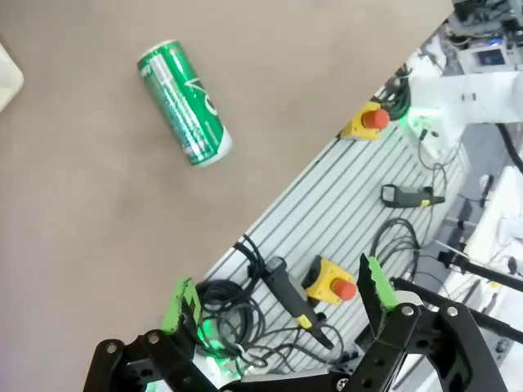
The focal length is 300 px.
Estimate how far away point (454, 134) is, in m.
0.594
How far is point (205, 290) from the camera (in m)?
0.499
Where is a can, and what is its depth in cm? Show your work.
Location: (184, 104)
Edges: (163, 115), (206, 92)
Apparent size = √((206 - 163)² + (115 - 92)²) = 49 px
Actual size ≈ 4.9 cm
Depth = focal length · actual size / apparent size = 300 · 4.9 / 49 = 30.0 cm
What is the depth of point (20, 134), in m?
0.246
